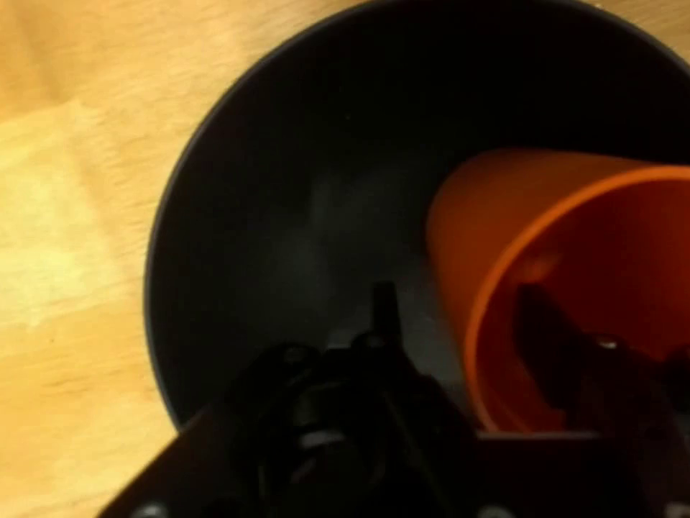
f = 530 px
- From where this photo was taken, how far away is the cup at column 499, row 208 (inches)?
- That's 5.4 inches.
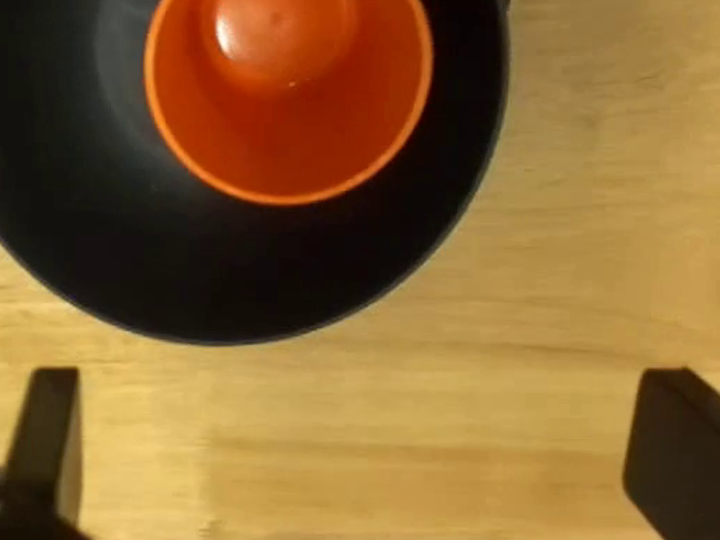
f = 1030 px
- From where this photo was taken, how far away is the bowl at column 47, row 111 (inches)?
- That's 14.0 inches.
